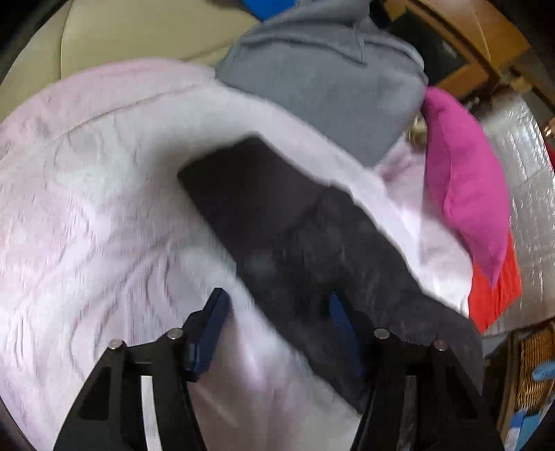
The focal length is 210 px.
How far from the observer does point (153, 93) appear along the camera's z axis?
0.133 m

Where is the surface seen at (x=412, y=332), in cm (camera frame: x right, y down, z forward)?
(11.8, 8.2, 14.5)

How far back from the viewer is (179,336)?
0.233ft

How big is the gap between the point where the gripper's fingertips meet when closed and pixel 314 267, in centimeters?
2.9

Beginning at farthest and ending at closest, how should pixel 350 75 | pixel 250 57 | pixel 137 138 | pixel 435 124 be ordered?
pixel 435 124
pixel 350 75
pixel 250 57
pixel 137 138

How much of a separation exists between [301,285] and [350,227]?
0.202 feet

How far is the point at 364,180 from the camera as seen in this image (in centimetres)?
25.3

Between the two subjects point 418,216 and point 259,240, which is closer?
point 259,240

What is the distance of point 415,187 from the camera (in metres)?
0.344

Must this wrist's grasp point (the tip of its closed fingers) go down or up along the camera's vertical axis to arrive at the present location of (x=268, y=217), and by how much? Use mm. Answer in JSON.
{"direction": "up", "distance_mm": 48}

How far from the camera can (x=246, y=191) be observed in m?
0.140

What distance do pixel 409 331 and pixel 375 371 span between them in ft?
0.404

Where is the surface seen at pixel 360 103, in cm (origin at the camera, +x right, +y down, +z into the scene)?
(11.7, -18.8, 23.8)

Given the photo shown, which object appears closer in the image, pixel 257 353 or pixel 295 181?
pixel 257 353

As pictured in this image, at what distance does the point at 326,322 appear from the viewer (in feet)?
0.392

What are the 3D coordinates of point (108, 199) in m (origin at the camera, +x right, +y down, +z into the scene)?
(-0.098, -0.023, 0.093)

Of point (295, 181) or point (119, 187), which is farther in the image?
point (295, 181)

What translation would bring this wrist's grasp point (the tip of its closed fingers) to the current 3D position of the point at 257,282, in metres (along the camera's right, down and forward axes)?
(-0.011, -0.009, -0.009)

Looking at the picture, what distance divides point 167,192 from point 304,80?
0.212m

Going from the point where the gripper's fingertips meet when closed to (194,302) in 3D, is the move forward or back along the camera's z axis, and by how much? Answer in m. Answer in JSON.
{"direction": "back", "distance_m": 0.028}

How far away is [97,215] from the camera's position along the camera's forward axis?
87mm

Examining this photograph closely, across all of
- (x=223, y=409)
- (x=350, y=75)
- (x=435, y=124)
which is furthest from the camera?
(x=435, y=124)

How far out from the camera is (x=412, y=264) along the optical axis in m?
0.258

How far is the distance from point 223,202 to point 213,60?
7.99 inches

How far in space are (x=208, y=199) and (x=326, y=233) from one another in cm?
8.2

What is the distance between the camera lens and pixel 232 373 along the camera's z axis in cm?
9.6

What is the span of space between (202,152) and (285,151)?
0.260ft
